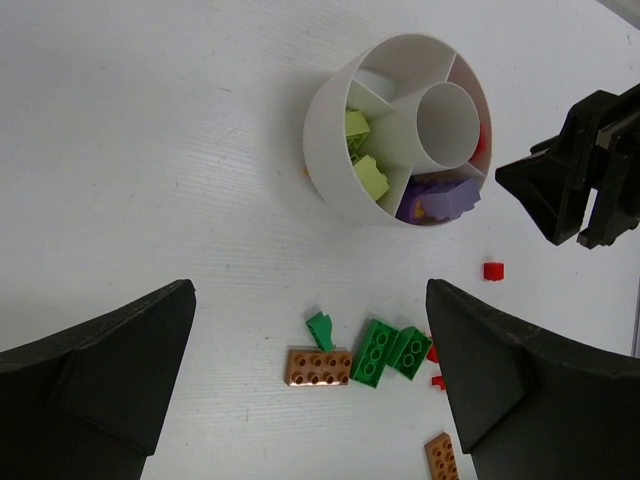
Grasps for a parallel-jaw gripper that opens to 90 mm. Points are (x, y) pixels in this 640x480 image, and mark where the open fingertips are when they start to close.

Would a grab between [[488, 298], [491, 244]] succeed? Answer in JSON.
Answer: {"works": true}

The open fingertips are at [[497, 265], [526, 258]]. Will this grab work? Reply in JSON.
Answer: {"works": false, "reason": "misses"}

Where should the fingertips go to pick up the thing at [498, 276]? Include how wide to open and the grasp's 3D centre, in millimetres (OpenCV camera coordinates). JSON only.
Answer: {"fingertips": [[489, 290], [492, 252]], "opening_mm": 47, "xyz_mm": [203, 31, 471]}

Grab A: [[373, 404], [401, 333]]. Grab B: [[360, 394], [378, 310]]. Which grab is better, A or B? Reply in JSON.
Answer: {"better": "B", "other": "finger_hits_object"}

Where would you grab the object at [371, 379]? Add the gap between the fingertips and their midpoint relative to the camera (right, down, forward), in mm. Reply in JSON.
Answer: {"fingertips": [[352, 387], [377, 312]], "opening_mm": 78, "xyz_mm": [42, 104, 392]}

